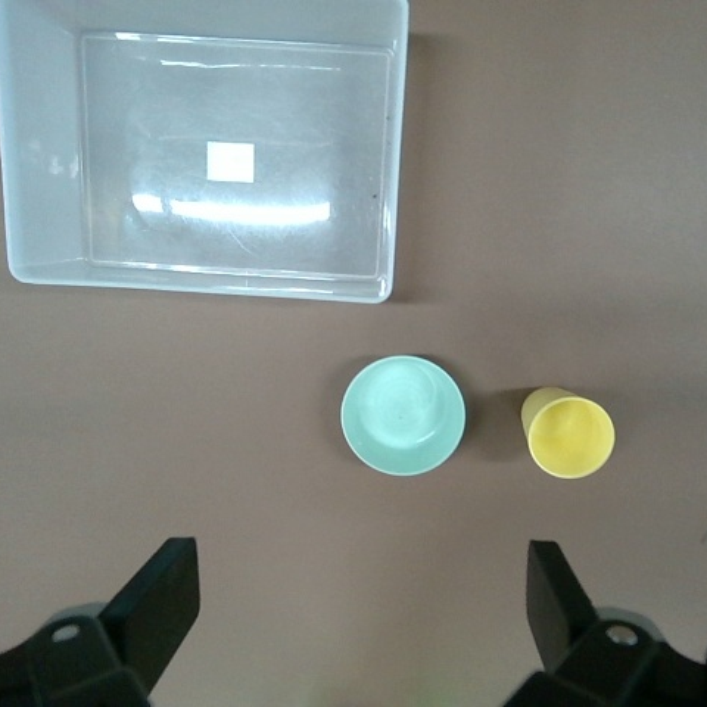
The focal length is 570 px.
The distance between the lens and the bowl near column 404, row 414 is 59.0 cm.
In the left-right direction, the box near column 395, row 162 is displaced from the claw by 0.8 cm to the right.
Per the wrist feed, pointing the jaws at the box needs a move up.
